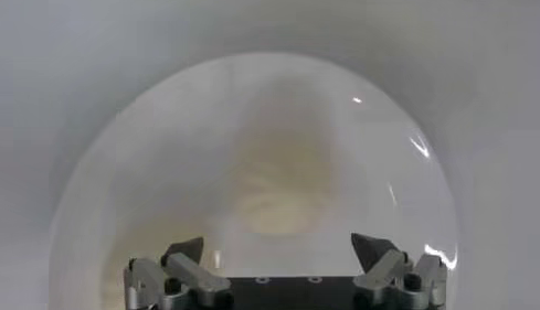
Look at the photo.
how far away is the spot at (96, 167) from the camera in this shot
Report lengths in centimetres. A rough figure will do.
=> 24 cm
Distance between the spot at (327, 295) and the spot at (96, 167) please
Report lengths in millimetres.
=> 170 mm
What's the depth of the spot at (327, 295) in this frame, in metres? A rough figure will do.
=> 0.15 m
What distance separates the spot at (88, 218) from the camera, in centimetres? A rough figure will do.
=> 24 cm
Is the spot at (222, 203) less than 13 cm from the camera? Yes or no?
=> no
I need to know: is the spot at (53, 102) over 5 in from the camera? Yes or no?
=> yes
